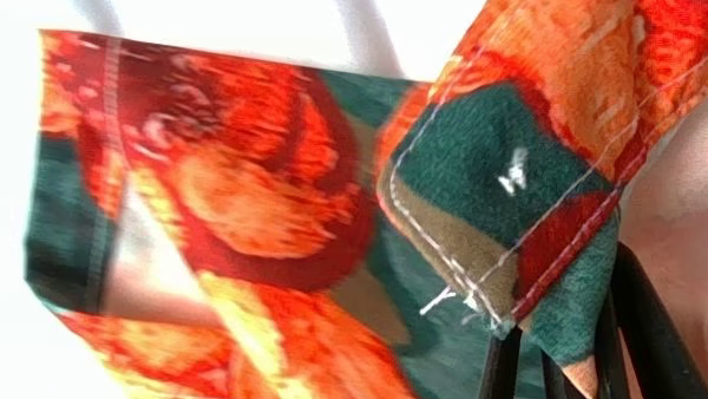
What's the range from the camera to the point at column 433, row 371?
6.7 in
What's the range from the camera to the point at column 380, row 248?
7.2 in
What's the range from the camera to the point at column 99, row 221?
7.9 in
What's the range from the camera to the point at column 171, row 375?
7.3 in
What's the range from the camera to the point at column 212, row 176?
7.5 in
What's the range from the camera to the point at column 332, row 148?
7.5 in
